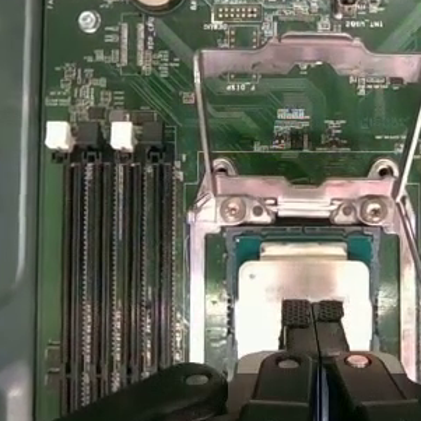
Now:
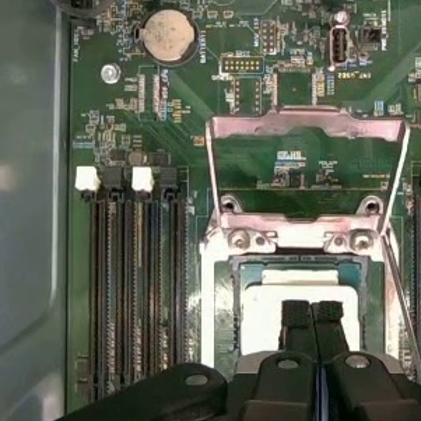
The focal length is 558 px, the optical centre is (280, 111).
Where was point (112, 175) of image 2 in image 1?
[87, 131]
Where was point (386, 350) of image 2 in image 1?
[401, 336]
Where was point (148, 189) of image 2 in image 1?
[130, 148]
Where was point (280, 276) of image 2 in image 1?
[280, 250]
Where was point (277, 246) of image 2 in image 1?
[277, 216]
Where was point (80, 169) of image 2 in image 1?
[51, 125]
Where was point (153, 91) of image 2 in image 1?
[137, 41]
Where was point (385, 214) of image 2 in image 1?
[401, 178]
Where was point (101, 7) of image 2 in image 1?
out of view
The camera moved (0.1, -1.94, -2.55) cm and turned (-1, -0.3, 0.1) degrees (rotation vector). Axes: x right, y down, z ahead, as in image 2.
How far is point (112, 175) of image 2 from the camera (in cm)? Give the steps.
In image 1: (87, 131)
Lens distortion: small
Corrected for the turn = (87, 131) rotated by (1, 0.3, -0.1) degrees = (90, 122)
Disparity in y = 122 - 175 = -53 px
Pixels from centre = 122 - 111 = 11 px
Depth = (focal length × move down - pixels from centre × move ahead) / disparity = (558 × (-1.94) - 11 × (-2.55)) / (-53) = (-1082.52 - (-28.05)) / (-53) = -1054.47 / (-53) = 19.9 cm
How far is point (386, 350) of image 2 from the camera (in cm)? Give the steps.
In image 1: (401, 336)
Lens distortion: small
Corrected for the turn = (401, 336) rotated by (1, 0.3, -0.1) degrees = (404, 325)
Disparity in y = 325 - 350 = -25 px
Pixels from centre = 325 - 111 = 214 px
Depth = (focal length × move down - pixels from centre × move ahead) / disparity = (558 × (-1.94) - 214 × (-2.55)) / (-25) = (-1082.52 - (-545.7)) / (-25) = -536.82 / (-25) = 21.5 cm
